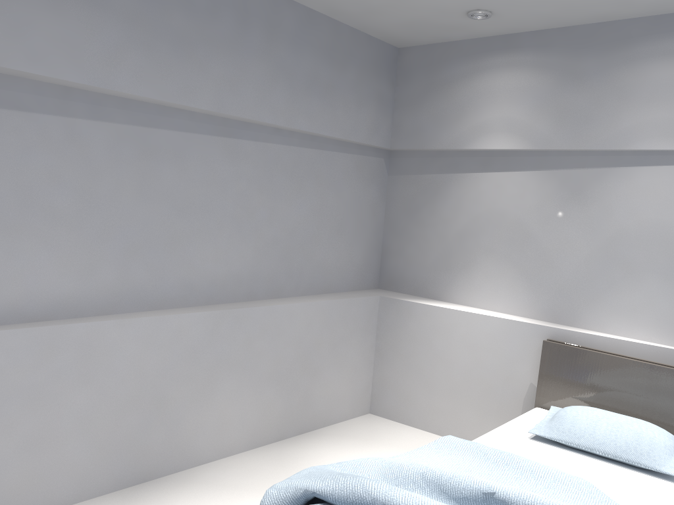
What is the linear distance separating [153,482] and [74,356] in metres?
0.86

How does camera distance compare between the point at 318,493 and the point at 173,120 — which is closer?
the point at 318,493

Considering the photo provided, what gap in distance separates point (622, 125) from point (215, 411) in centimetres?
290

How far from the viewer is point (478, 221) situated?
4.09 m

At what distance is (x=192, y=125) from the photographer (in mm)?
3222

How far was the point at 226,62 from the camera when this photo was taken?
3.19 metres

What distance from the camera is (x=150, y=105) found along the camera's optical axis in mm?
3021

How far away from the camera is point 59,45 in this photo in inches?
98.6

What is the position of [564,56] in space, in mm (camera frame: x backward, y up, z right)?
(-3606, 1210, 1405)

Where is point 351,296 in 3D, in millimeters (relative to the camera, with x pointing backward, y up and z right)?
(-4167, -317, 106)

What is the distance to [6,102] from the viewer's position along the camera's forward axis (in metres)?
2.52

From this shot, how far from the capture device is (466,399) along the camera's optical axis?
395 cm

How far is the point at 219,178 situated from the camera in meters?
3.40

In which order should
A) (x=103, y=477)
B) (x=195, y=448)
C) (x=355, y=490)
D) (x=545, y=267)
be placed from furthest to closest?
(x=545, y=267)
(x=195, y=448)
(x=103, y=477)
(x=355, y=490)

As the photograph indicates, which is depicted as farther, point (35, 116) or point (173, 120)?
point (173, 120)

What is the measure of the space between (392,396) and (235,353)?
139cm

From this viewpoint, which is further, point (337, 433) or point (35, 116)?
point (337, 433)

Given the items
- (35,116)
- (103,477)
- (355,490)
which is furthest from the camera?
(103,477)

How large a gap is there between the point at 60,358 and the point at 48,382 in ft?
0.38

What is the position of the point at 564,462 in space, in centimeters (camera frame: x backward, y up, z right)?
(-276, -99, 107)

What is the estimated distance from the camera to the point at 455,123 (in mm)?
4086

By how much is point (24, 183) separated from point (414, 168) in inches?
107

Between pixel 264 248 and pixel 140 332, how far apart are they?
1.01 meters
